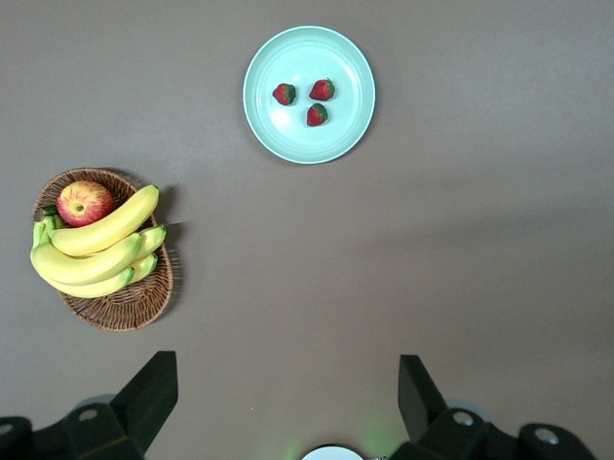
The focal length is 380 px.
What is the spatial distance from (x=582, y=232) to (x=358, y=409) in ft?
1.64

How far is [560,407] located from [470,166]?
0.49 m

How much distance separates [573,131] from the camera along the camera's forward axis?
0.59 m

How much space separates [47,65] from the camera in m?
0.59

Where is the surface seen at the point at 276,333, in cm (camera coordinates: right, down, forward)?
(-5.5, 18.5, 67.2)

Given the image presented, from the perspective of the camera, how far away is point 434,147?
60.0cm

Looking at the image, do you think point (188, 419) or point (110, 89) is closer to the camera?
point (110, 89)

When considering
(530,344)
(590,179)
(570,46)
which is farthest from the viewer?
(530,344)

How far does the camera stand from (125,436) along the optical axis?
0.09 m

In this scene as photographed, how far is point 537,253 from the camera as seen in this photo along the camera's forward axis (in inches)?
24.77

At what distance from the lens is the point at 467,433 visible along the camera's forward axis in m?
0.10

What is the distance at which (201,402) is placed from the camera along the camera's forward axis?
70.6 centimetres

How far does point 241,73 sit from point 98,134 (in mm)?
252

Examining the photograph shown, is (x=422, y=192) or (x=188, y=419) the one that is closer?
(x=422, y=192)

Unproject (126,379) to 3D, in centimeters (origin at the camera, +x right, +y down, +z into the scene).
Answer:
(-33.7, 27.9, 70.2)

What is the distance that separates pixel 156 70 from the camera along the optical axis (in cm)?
59.0

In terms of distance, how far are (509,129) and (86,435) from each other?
657 mm

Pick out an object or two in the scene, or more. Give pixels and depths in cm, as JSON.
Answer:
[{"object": "plate", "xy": [309, 146], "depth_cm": 59.5}, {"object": "apple", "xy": [83, 202], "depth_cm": 56.2}]
